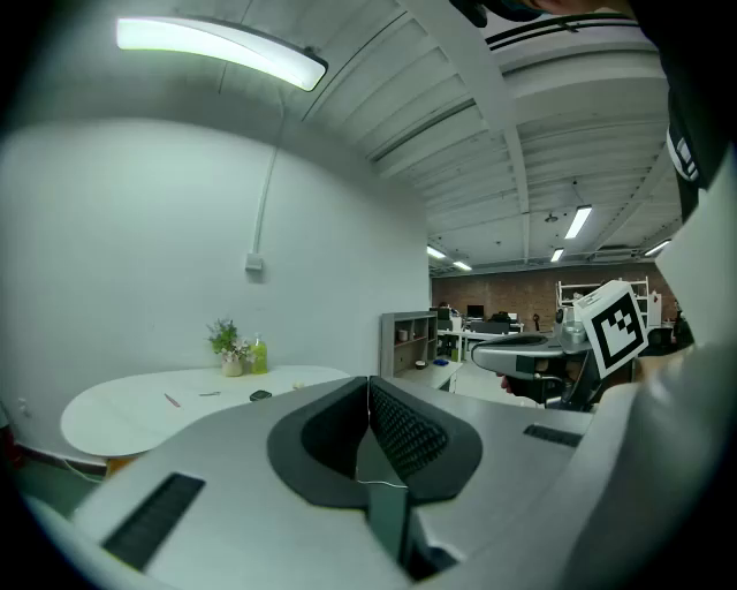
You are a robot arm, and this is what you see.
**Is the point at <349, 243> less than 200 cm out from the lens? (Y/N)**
Y

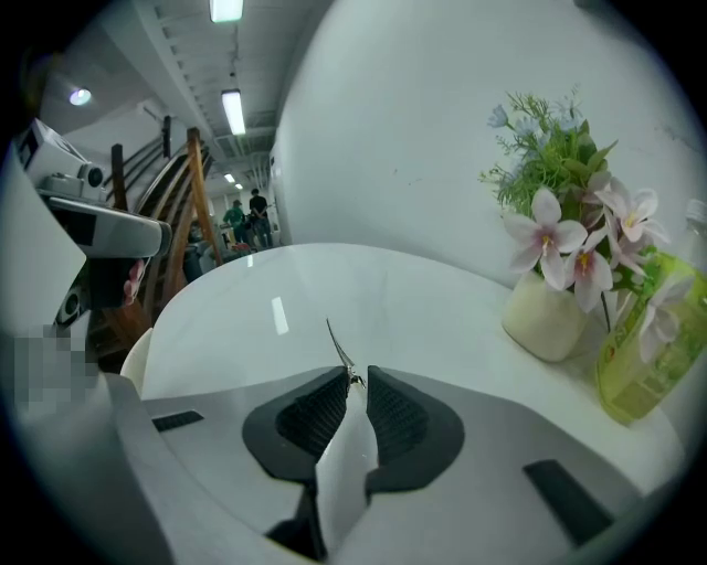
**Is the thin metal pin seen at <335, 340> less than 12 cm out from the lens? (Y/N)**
N

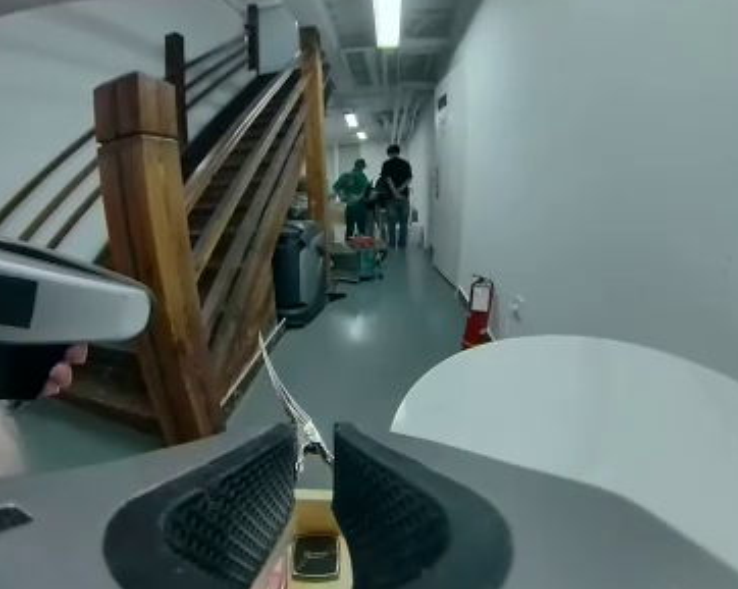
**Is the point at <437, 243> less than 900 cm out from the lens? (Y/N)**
Y

